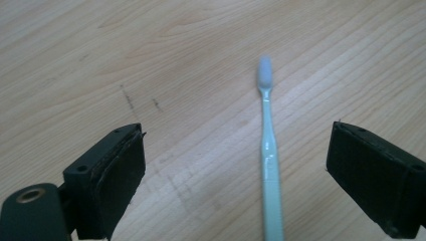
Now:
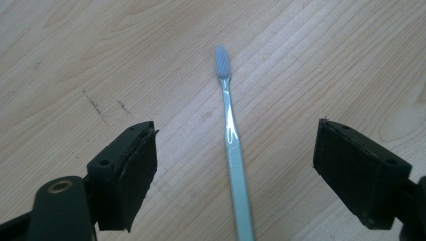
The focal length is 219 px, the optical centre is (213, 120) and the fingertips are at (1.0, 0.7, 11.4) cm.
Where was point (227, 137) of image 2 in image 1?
[264, 146]
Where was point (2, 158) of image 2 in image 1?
[21, 139]
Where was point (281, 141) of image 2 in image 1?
[322, 158]
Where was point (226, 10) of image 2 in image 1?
[271, 30]
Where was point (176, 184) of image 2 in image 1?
[200, 192]
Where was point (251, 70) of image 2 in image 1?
[293, 85]
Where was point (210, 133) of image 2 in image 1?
[244, 141]
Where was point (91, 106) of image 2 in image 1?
[125, 100]
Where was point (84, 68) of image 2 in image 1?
[127, 65]
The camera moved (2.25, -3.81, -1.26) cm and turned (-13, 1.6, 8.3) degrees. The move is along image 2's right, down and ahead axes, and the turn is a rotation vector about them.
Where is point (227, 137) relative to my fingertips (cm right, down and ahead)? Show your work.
Same point in image 1: (264, 146)
Lens distortion: small
Without the rotation = (264, 146) rotated by (13, -1.6, -8.3) degrees = (257, 89)
Shift in y = 89 - 137 = -48 px
Pixels from centre = 89 - 120 = -31 px
Depth = (focal length * move down - pixels from centre * move ahead) / shift = (219 * (-3.81) - (-31) * (-1.26)) / (-48) = (-834.39 - 39.06) / (-48) = -873.45 / (-48) = 18.2 cm
Right of the camera = (x - centre x) * depth / focal length = (227 - 213) * 18.2 / 219 = 1.2 cm
Down from the camera = (y - centre y) * depth / focal length = (137 - 120) * 18.2 / 219 = 1.4 cm
Offset = (right, down, depth) - fingertips = (1.2, 1.4, 18.2) - (1.0, 0.7, 11.4) = (0.2, 0.7, 6.8) cm
If I closed now, would that point be between the fingertips? no
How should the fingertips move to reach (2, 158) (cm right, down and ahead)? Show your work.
Same point in image 1: (21, 139)
Lens distortion: small
Without the rotation = (21, 139) rotated by (13, -1.6, -8.3) degrees = (13, 118)
Shift in y = 118 - 158 = -40 px
Pixels from centre = 118 - 120 = -2 px
Depth = (focal length * move down - pixels from centre * move ahead) / shift = (219 * (-3.81) - (-2) * (-1.26)) / (-40) = (-834.39 - 2.52) / (-40) = -836.91 / (-40) = 20.9 cm
Right of the camera: about -20.3 cm
Down from the camera: about 3.6 cm
Offset = (right, down, depth) - fingertips = (-20.3, 3.6, 20.9) - (1.0, 0.7, 11.4) = (-21.3, 2.9, 9.5) cm
If I closed now, would that point be between the fingertips? no
